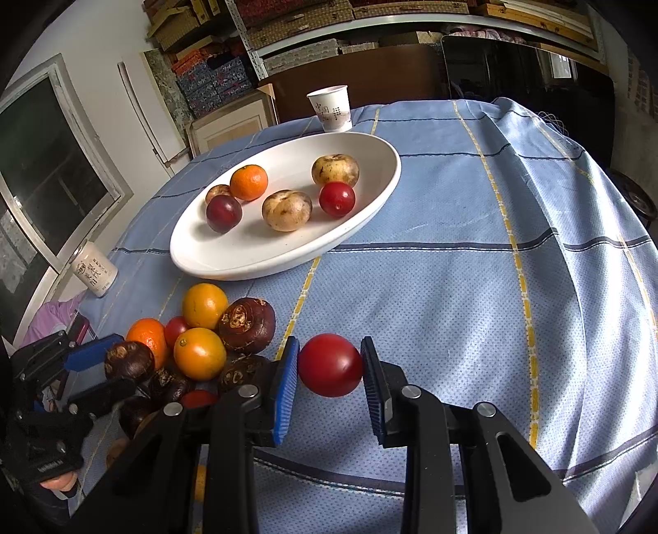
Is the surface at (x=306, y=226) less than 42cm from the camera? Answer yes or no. yes
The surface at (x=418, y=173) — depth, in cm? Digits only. 25.0
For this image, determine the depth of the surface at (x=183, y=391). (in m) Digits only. 0.141
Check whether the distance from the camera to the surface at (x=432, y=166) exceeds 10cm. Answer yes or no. yes
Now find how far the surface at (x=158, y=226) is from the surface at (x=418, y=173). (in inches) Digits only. 17.0
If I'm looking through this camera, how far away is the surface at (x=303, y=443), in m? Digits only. 0.120
